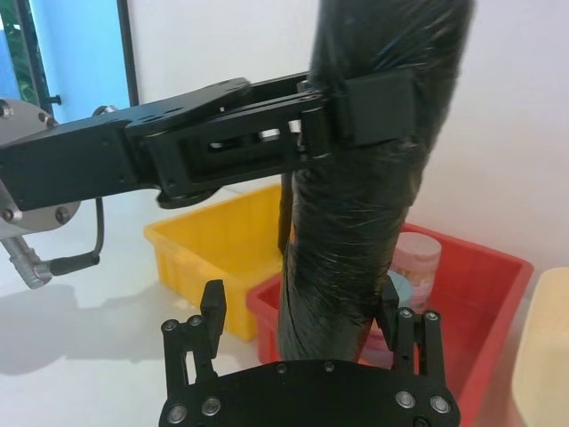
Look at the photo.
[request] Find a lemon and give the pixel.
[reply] I can't see the lemon here.
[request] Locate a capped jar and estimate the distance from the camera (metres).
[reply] column 418, row 257, 0.334 m
